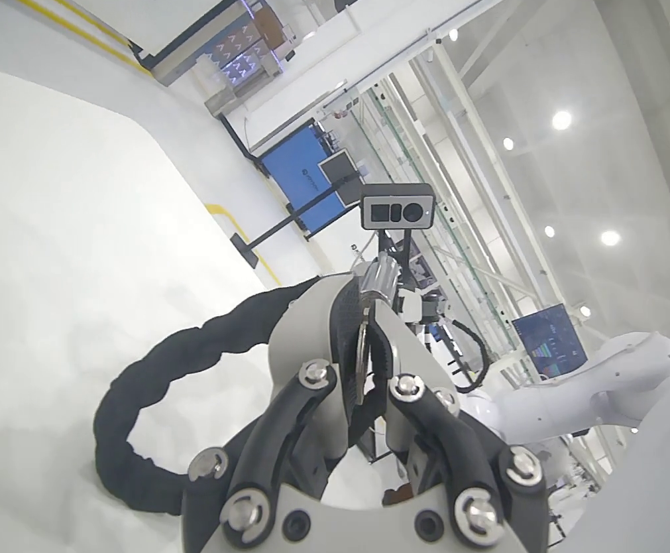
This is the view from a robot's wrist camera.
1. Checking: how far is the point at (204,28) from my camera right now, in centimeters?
293.4 cm
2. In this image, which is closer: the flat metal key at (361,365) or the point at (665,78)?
the flat metal key at (361,365)
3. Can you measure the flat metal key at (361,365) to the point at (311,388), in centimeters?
3.8 cm
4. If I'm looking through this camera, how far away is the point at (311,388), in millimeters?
85 mm
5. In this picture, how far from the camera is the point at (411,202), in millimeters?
282 mm
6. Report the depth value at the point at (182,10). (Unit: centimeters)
270.6 cm
